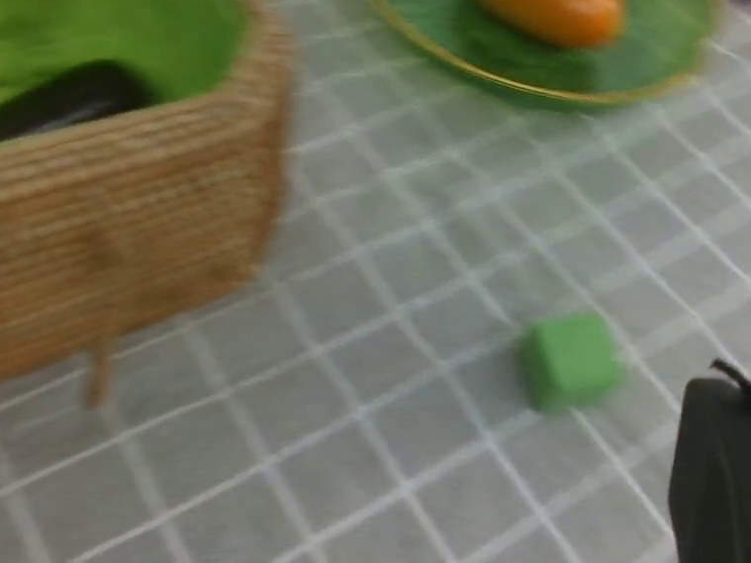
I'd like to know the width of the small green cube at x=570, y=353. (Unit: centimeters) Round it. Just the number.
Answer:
5
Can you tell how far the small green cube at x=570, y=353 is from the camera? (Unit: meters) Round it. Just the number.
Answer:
0.42
